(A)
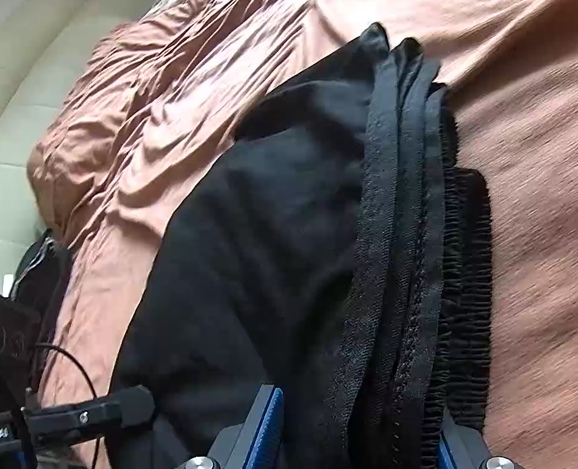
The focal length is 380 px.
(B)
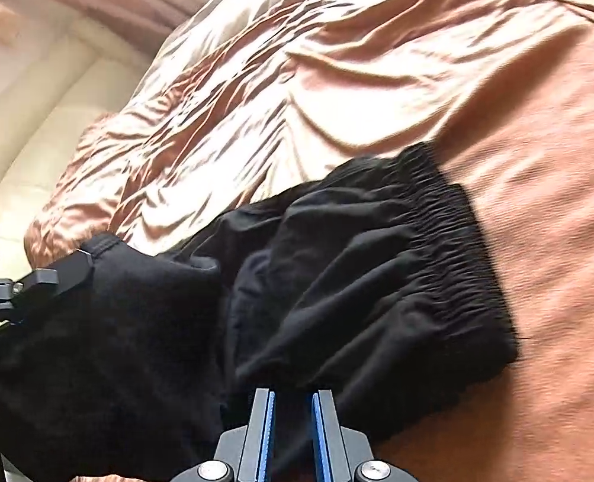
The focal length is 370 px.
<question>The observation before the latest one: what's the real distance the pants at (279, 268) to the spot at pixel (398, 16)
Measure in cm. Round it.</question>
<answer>24</answer>
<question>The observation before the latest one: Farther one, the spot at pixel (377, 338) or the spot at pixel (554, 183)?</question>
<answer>spot at pixel (554, 183)</answer>
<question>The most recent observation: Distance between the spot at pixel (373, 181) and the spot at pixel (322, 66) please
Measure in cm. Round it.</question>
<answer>36</answer>
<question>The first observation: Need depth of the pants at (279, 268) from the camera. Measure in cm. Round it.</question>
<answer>15</answer>
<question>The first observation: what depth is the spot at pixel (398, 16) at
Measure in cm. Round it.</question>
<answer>27</answer>
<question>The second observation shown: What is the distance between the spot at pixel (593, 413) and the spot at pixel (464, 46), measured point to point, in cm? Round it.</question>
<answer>36</answer>
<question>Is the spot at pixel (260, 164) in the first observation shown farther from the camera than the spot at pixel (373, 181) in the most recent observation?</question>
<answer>nope</answer>
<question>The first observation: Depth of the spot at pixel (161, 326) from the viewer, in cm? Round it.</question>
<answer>18</answer>
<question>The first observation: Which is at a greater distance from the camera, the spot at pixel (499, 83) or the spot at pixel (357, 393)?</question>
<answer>spot at pixel (499, 83)</answer>
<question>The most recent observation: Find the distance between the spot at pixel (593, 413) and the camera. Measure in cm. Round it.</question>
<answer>12</answer>
